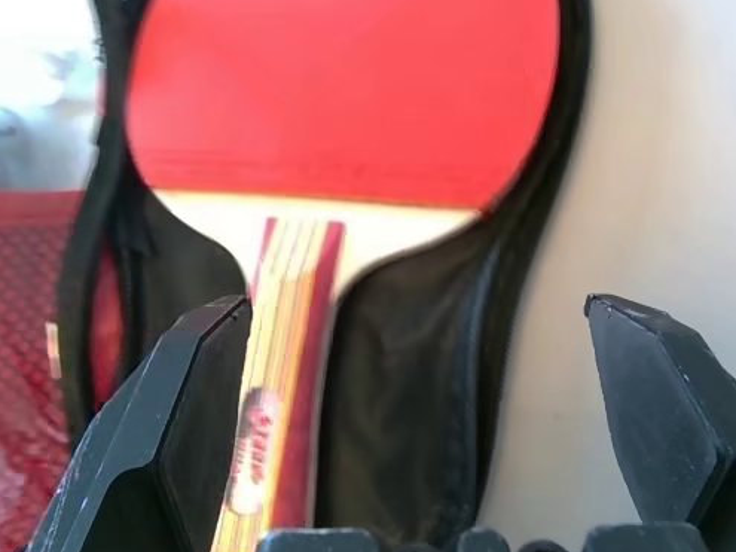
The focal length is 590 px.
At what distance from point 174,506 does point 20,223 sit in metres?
0.152

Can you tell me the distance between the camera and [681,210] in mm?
174

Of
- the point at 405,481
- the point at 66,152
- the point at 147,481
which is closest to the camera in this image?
the point at 147,481

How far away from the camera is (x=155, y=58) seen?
8.70 inches

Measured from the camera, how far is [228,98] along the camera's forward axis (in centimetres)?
20.9

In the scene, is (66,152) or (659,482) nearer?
(659,482)

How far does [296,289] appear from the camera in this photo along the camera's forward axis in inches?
6.94

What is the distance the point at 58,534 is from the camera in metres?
0.066

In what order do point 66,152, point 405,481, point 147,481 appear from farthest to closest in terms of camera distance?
point 66,152 → point 405,481 → point 147,481

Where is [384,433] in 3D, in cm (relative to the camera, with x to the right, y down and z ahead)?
(0.5, 4.5, 16.5)

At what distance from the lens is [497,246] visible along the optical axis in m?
0.175

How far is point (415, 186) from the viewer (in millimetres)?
183

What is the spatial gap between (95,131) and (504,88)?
145mm

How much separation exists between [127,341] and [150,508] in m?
0.123

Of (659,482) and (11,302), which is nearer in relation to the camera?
(659,482)

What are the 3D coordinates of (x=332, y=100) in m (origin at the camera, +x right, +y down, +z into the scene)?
(-0.012, -0.060, 0.199)

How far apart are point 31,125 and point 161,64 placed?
0.062 meters

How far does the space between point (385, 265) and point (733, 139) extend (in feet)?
0.373

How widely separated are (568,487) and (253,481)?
0.283 ft

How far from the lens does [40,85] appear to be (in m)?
0.241

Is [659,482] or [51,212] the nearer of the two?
[659,482]

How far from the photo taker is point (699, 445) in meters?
0.082

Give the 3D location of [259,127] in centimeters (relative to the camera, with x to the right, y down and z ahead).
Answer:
(-3.7, -5.1, 20.2)
